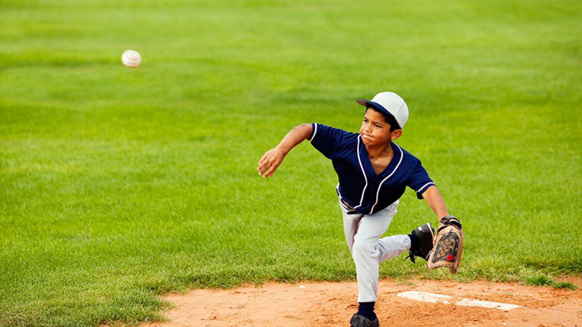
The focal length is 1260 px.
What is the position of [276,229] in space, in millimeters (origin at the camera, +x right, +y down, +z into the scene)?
(-183, 837, 16125)

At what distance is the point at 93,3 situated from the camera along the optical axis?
63625 millimetres

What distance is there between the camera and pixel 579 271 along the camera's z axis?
44.7 ft

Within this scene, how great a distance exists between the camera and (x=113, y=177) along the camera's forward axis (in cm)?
2061

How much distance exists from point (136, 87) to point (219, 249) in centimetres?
2042

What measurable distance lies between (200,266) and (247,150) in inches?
406

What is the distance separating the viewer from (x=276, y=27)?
52437 millimetres

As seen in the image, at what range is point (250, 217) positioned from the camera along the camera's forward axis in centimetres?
1691

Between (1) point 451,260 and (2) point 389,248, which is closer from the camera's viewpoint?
(1) point 451,260

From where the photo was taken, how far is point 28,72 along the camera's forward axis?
123 ft

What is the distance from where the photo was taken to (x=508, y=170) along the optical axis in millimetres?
21234

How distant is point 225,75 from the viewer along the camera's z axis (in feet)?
123

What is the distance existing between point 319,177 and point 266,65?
18905 mm

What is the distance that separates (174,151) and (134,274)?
1054 centimetres

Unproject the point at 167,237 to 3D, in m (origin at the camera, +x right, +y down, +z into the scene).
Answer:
(-1.50, 0.90, 15.38)

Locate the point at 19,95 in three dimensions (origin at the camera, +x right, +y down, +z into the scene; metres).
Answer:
(-7.12, -1.79, 33.09)

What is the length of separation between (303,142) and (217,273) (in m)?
12.1

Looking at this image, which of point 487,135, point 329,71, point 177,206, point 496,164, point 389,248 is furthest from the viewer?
point 329,71

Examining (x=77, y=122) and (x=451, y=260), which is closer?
(x=451, y=260)

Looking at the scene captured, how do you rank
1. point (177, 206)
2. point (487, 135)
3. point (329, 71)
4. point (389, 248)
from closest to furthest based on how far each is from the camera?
point (389, 248) < point (177, 206) < point (487, 135) < point (329, 71)

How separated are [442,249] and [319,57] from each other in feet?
109

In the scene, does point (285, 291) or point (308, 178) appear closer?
point (285, 291)

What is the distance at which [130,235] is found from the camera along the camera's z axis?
51.1ft
